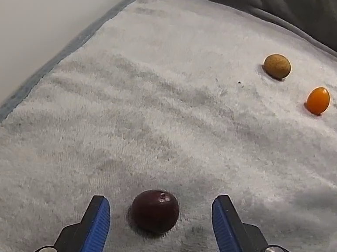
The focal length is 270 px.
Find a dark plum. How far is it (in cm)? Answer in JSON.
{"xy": [155, 213], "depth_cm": 12.4}
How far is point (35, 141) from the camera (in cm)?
15.1
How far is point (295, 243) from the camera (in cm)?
13.7
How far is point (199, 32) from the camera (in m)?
0.299
